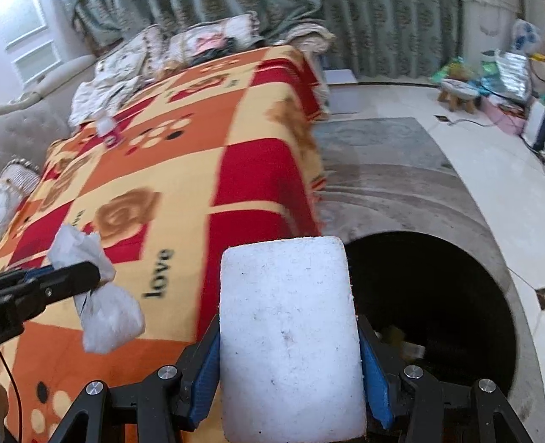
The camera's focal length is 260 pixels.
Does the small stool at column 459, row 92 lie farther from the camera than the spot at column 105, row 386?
yes

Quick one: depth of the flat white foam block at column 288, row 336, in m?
around 0.088 metres

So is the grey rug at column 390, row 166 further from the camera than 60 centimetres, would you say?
yes

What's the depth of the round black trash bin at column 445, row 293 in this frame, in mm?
around 215 millimetres

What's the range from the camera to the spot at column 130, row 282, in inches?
around 9.1 inches

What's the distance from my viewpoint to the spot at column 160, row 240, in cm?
around 26.0 centimetres

